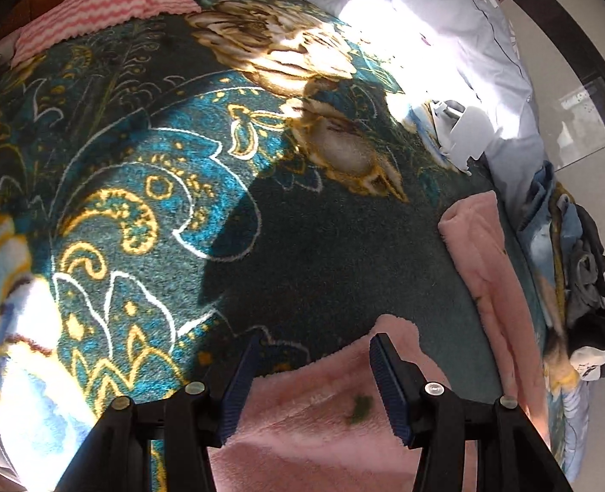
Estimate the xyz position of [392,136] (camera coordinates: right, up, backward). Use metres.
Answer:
(0.097, 0.122, -0.259)

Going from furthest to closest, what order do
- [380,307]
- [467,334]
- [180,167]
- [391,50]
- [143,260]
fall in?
[391,50]
[467,334]
[380,307]
[180,167]
[143,260]

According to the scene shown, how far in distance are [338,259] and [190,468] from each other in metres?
0.148

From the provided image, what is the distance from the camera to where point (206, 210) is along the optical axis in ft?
0.468

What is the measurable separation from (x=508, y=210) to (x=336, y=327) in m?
0.396

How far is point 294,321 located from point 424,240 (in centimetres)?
14.7

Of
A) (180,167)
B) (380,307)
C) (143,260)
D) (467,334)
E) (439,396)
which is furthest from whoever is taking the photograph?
(467,334)

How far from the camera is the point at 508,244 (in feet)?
1.065

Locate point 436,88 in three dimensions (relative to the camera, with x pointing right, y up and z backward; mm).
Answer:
(222, 274, -346)

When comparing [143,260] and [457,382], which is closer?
[143,260]

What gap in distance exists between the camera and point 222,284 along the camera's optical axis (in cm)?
13.4

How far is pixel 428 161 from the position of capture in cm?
27.9

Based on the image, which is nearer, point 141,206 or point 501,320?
point 141,206

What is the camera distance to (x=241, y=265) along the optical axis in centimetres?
14.2

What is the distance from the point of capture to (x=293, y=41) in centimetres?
23.7

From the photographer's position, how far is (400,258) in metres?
0.199

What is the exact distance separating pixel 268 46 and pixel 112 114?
17.5cm

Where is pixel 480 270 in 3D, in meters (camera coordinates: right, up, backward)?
(0.182, -0.022, -0.224)

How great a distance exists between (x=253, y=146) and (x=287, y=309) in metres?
0.112

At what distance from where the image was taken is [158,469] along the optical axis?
0.080m

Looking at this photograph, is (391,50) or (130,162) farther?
(391,50)

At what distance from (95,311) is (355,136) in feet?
0.787

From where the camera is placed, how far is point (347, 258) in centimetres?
17.6
